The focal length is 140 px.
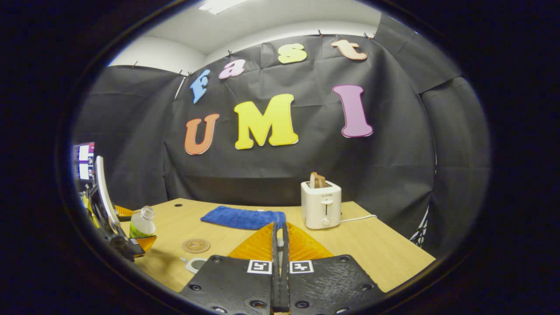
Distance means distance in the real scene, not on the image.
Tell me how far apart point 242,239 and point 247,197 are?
377 mm

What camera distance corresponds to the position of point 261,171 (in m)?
0.735

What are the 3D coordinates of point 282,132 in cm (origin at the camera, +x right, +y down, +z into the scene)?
(3.2, -21.2, 68.4)

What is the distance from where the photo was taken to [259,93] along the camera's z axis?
0.703 meters

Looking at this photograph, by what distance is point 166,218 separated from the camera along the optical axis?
52.0cm

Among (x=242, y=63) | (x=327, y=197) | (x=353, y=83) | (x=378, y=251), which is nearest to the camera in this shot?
(x=378, y=251)

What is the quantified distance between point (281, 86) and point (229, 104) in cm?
33.7

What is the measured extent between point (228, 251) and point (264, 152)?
1.781 feet

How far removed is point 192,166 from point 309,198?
0.791 metres

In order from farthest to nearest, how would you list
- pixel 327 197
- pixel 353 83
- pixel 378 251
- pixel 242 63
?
pixel 242 63, pixel 353 83, pixel 327 197, pixel 378 251

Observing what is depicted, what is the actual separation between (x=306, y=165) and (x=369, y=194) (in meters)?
0.369

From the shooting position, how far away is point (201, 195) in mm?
886

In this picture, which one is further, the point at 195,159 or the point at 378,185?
the point at 195,159

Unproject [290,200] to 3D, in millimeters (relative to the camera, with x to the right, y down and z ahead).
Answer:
(75, 174, 728)

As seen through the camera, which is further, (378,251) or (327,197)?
(327,197)

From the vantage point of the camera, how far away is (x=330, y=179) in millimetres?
662

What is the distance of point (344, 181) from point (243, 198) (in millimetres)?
555

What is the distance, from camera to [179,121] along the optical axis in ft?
2.948

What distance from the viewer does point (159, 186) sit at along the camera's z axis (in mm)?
853

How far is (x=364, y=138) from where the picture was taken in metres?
0.549

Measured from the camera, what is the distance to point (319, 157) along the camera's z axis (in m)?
0.644

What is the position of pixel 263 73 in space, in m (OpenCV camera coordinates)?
(-0.078, -0.675, 0.691)

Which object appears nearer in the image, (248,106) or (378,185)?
(378,185)
